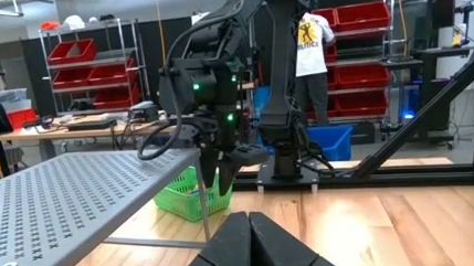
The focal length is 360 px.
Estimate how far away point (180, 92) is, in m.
0.48
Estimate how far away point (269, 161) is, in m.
0.83
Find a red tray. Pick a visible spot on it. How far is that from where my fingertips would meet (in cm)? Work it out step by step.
Where the fingertips would meet: pixel (249, 231), depth ≈ 11.0 cm
Red tray: pixel (357, 76), depth ≈ 352.3 cm
Ahead = object depth - fingertip depth = 352.3 - 11.0 = 341.3 cm
Right of the fingertips ≈ 138.6 cm
Down from the fingertips ≈ -92.9 cm
Distance = √(ahead² + right² + down²) = √(341.3² + 138.6² + (-92.9)²) = 379.9 cm
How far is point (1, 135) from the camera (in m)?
2.38
